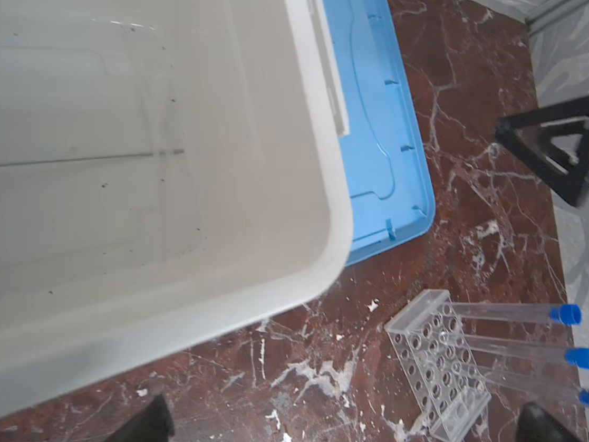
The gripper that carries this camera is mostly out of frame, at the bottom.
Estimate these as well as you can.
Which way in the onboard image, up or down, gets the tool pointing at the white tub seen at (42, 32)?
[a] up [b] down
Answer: [a]
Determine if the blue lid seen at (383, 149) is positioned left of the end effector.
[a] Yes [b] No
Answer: [b]
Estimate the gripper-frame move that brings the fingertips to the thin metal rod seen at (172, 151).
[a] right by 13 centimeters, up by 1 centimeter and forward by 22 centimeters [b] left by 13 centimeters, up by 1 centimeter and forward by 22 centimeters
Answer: [b]
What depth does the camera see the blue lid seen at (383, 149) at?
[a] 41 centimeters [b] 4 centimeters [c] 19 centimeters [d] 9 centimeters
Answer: [a]
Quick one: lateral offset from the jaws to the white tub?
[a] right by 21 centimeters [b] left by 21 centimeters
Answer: [b]
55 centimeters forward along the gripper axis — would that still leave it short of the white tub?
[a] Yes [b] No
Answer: [b]
